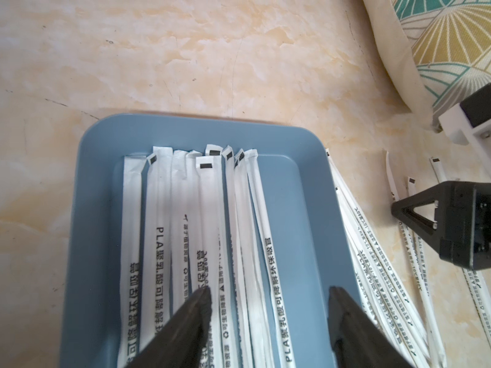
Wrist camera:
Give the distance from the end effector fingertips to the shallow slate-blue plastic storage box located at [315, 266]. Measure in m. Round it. 0.11 metres
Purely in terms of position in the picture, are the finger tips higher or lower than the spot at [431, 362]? higher
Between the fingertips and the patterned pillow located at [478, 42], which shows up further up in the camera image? the patterned pillow located at [478, 42]
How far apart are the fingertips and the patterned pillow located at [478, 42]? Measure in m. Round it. 0.31 metres
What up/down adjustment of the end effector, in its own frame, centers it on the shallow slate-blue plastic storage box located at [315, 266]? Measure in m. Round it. down by 0.07 metres
